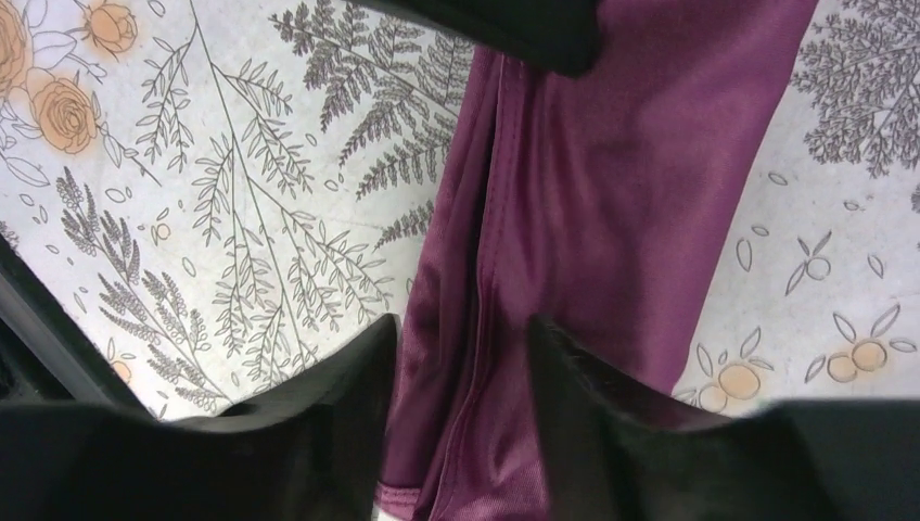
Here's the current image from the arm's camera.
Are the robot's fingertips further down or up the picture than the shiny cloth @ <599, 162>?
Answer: down
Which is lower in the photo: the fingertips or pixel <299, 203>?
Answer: the fingertips
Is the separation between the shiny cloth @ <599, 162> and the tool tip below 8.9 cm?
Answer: yes
